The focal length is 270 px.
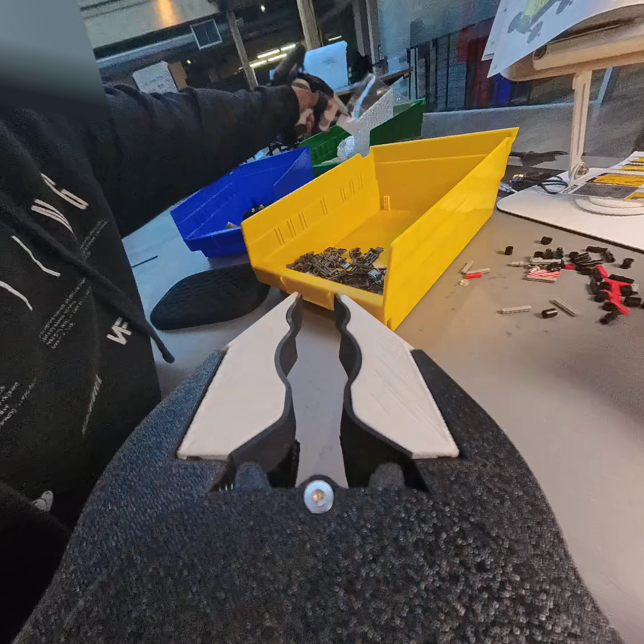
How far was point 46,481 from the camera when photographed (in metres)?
0.169

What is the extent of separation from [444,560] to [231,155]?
572 millimetres

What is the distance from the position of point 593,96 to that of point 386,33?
348.2 cm

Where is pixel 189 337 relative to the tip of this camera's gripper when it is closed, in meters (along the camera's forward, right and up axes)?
(0.207, -0.177, -0.035)

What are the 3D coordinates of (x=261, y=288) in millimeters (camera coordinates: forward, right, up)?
(377, -84, 47)

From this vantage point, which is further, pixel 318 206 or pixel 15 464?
pixel 318 206

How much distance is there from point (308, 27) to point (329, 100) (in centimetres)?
536.9

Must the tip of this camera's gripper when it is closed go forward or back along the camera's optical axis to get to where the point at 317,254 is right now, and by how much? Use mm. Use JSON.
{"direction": "forward", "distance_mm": 264}

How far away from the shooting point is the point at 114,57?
4630 millimetres

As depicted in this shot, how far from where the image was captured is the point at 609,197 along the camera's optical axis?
322mm

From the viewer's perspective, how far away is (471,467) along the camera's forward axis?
60 mm

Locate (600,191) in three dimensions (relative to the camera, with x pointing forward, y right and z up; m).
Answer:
(0.336, 0.347, 0.163)

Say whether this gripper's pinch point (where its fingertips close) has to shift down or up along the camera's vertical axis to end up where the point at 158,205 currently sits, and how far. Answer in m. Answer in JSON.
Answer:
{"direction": "up", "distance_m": 0.163}

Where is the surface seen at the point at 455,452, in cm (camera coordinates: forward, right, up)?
(6.4, 3.1, -3.1)

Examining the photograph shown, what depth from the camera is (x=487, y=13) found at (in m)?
3.303

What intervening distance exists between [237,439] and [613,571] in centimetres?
19.0

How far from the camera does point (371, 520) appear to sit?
0.048 m

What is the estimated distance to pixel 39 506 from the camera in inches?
6.41

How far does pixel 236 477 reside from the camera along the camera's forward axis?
58mm

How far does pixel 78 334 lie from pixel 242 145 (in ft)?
1.432

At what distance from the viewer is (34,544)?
6.15 inches

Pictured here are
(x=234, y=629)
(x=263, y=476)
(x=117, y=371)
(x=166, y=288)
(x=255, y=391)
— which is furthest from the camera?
(x=166, y=288)

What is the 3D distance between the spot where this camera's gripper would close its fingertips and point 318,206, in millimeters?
291

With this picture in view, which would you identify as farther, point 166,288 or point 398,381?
point 166,288

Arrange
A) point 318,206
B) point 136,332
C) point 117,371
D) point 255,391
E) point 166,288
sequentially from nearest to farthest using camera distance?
point 255,391
point 117,371
point 136,332
point 318,206
point 166,288

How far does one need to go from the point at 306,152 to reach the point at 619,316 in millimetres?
596

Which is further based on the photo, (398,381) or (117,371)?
(117,371)
